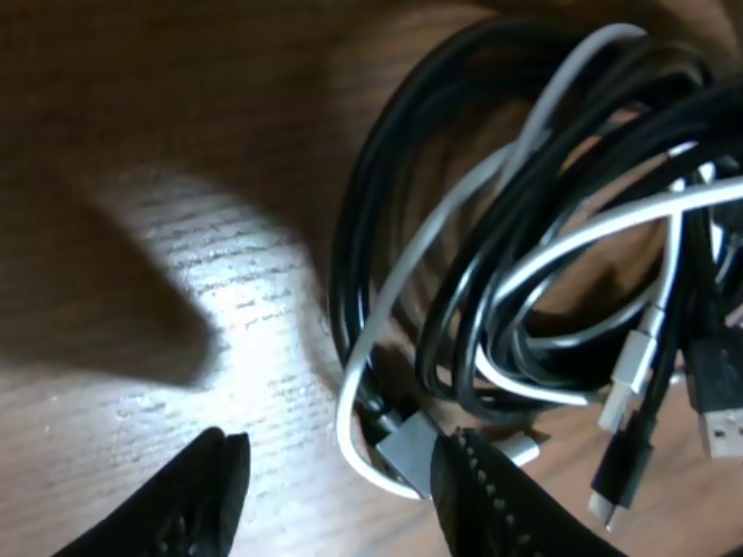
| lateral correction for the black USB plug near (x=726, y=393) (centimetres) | right: 10 |
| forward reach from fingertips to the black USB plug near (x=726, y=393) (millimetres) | 33 |
